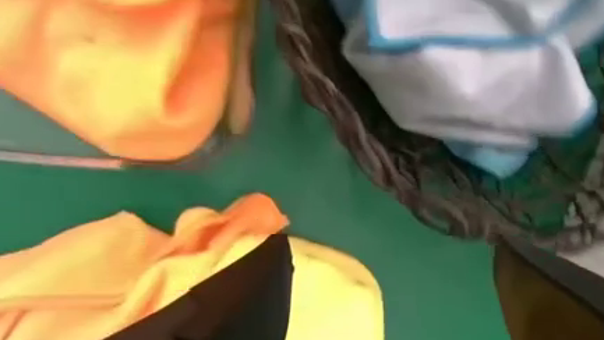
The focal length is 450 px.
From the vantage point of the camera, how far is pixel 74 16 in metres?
0.236

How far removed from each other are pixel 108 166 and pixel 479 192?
9.46 inches

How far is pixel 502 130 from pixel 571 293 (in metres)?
0.232

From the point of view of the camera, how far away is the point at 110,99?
8.97 inches

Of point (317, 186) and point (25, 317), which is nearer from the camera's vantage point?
point (25, 317)

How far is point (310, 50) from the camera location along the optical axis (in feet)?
0.630

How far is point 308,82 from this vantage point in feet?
0.639

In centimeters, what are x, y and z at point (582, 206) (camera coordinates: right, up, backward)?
(18.7, -2.4, -28.0)

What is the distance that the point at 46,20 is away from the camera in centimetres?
23.8

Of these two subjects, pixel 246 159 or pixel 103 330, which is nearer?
pixel 103 330

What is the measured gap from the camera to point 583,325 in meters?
0.066

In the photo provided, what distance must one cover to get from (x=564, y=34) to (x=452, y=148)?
0.323 ft

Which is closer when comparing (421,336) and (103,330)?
(103,330)

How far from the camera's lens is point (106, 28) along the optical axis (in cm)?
23.0

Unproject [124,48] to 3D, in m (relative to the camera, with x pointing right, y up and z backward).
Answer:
(-0.083, 0.058, -0.225)

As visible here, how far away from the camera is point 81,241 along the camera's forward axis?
250 mm

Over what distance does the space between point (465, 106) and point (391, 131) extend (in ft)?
0.200

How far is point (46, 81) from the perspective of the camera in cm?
24.5

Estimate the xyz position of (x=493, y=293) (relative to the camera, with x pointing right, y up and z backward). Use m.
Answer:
(0.144, -0.093, -0.321)

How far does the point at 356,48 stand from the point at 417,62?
0.140ft

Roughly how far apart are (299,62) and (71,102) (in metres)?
0.125
